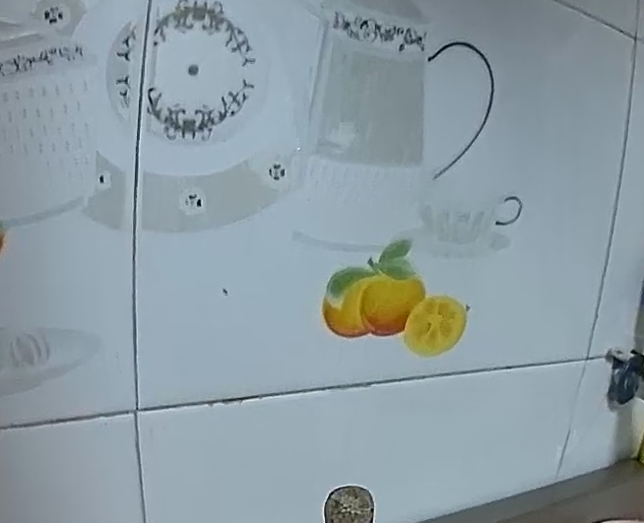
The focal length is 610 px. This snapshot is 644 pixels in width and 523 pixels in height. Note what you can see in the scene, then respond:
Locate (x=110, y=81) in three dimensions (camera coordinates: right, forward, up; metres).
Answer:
(-0.092, 0.251, 0.083)

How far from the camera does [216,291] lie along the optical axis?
11.56 inches

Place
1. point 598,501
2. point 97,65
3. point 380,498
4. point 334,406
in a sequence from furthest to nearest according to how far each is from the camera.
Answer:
point 598,501 > point 380,498 > point 334,406 > point 97,65

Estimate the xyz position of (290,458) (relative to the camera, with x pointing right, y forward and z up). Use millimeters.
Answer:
(-18, 332, -111)

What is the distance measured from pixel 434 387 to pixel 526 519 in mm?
147

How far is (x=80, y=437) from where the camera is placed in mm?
274

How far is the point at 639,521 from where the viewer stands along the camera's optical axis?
47.6 centimetres

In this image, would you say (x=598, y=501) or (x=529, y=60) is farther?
(x=598, y=501)

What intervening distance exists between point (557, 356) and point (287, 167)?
25.0cm

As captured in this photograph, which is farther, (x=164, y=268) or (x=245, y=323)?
(x=245, y=323)

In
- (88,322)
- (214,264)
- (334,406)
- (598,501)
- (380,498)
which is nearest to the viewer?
(88,322)

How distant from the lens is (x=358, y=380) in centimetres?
34.2

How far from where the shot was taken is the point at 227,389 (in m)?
0.31

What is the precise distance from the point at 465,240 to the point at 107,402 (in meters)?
0.22

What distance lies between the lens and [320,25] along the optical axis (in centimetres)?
28.8

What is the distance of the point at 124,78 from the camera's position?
0.25 meters

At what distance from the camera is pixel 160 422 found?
29.2cm

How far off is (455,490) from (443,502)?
0.040 ft

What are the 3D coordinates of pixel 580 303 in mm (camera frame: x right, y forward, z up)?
(188, 415, -25)

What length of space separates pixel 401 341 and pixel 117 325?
0.16 metres

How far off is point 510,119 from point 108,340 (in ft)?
0.85

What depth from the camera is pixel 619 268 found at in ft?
1.40
